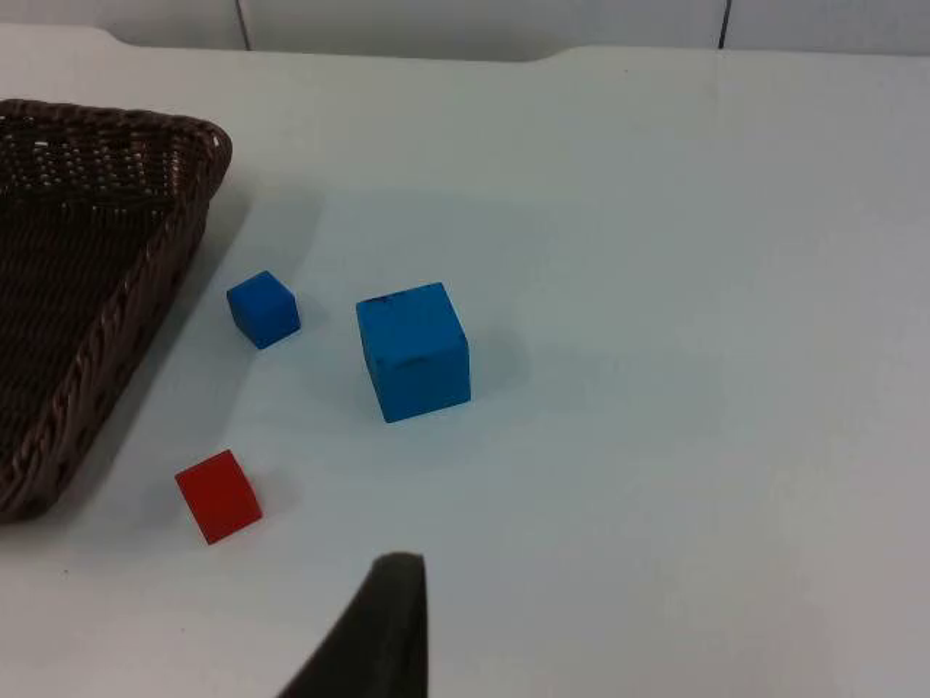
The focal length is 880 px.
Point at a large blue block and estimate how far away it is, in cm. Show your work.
Pixel: (413, 351)
Endpoints: (400, 291), (432, 410)
Span in the image = √((432 - 400)² + (410 - 291)²) = 123 px
True span ≈ 6.8 cm
Distance from the camera = focal length × true span / span in the image = 880 × 6.8 / 123 = 48.7 cm
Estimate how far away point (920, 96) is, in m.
0.668
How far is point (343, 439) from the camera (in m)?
0.482
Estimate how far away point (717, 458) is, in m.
0.464
